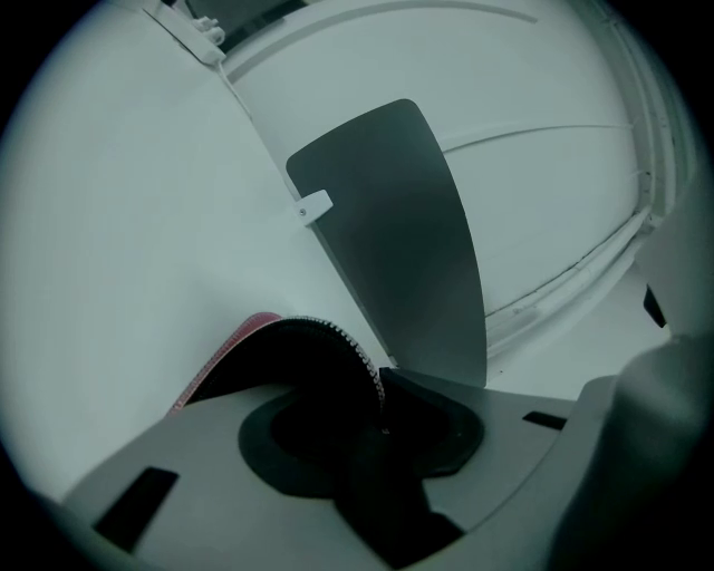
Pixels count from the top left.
Tell which is farther away: pixel (x=328, y=183) or pixel (x=493, y=183). Answer in a sentence. Looking at pixel (x=328, y=183) and pixel (x=493, y=183), the one further back is pixel (x=493, y=183).
For pixel (x=261, y=181) and pixel (x=229, y=207), which is farther from the camera? Answer in a sentence. Between pixel (x=229, y=207) and pixel (x=261, y=181), the one that lies farther from the camera is pixel (x=261, y=181).
please estimate depth for pixel (x=508, y=252)
In cm, please. No need to be exact. Answer in a sentence. From where the picture was taken, pixel (x=508, y=252) is about 41 centimetres away.
Camera distance of pixel (x=254, y=166), in cm? No need to be exact. Answer in a sentence. From the look of it, pixel (x=254, y=166) is 19 centimetres from the camera.
What depth does the camera see pixel (x=497, y=286) at, in cm? No need to be exact. Answer in a sentence. The range from the camera to pixel (x=497, y=286) is 46 centimetres.
Estimate, in the real 3D scene, the distance from pixel (x=493, y=183) to pixel (x=497, y=286). In cm, please. No need to be exact. Answer in a sentence. The actual distance between pixel (x=493, y=183) and pixel (x=497, y=286) is close to 32 centimetres.
